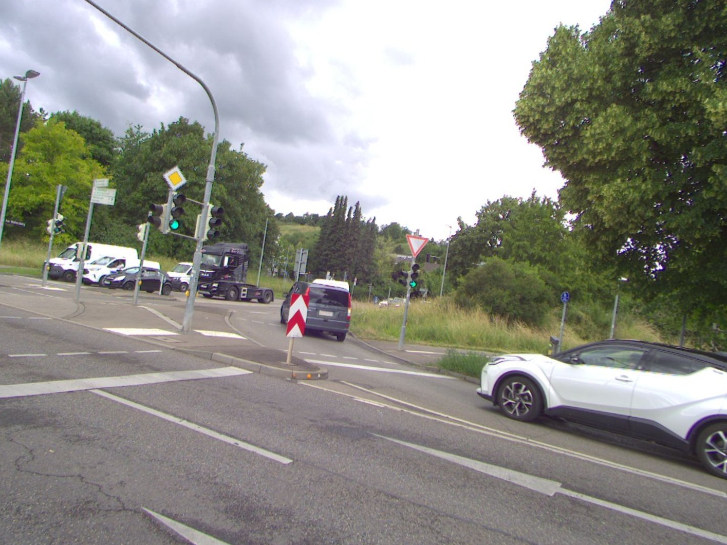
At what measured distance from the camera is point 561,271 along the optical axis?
33.9m

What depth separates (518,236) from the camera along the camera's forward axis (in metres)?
37.3

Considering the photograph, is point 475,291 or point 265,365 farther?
point 475,291

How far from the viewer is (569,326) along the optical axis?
28.5 m

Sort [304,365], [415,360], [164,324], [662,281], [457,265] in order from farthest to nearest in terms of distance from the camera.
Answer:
[457,265]
[415,360]
[164,324]
[662,281]
[304,365]

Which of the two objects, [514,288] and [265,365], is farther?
[514,288]

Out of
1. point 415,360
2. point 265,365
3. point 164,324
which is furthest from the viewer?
point 415,360

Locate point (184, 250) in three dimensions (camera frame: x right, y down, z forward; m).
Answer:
(-19.92, -2.30, 55.11)

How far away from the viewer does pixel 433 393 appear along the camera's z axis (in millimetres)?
9537

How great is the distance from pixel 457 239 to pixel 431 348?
87.7ft

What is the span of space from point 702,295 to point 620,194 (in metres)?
3.79

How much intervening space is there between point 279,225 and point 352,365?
6275 cm

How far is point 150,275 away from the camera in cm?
2848

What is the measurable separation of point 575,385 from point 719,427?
172 cm

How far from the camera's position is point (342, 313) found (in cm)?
1752

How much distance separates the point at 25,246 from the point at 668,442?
49.7 m

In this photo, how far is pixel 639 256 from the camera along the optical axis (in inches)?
483

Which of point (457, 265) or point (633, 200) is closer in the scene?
point (633, 200)

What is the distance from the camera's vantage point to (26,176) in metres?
51.7

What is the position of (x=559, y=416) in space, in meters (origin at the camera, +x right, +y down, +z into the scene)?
(2.89, 2.07, 7.68)

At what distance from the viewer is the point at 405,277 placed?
3171 inches

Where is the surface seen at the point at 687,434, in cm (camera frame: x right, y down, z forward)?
(414, 201, 675)

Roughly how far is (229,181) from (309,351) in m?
52.3
